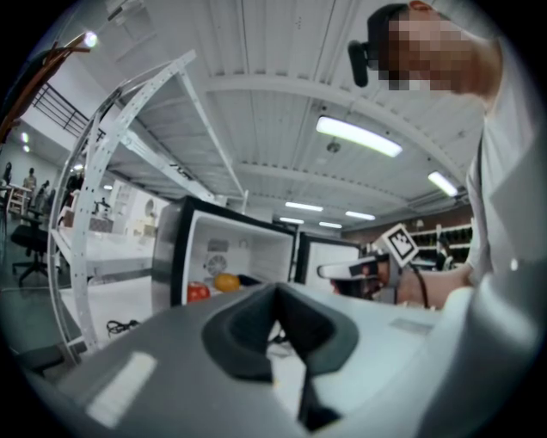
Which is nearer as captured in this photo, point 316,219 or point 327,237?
point 327,237

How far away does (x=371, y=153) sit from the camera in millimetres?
1804

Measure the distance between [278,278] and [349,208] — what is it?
473.0cm

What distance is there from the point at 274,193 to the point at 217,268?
386.0 centimetres

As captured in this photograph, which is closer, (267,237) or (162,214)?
(162,214)

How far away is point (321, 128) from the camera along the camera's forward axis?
49.08 inches

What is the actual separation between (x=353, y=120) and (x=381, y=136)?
447 mm

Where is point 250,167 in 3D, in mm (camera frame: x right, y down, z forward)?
(-517, -1172, 2804)

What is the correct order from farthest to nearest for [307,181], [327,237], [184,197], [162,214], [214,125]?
1. [307,181]
2. [214,125]
3. [327,237]
4. [162,214]
5. [184,197]

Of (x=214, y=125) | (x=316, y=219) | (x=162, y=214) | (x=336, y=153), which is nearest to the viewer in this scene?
(x=162, y=214)

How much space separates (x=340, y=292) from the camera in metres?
0.217

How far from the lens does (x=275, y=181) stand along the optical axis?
3.357 meters

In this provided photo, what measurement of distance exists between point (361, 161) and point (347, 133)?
46.65 inches

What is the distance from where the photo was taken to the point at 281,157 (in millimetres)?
2433

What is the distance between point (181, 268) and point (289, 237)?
0.378 meters

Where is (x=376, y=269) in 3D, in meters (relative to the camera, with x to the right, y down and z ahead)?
(0.180, 0.089, 0.183)

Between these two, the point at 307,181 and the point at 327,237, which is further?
the point at 307,181

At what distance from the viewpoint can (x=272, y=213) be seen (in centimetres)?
511.2

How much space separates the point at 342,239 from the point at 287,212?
4.604 metres

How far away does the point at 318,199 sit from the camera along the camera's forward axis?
4123 mm

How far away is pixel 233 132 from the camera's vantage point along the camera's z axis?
1.886 m

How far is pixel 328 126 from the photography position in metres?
1.194

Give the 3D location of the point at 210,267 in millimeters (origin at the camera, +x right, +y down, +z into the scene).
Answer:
(-229, 174, 427)
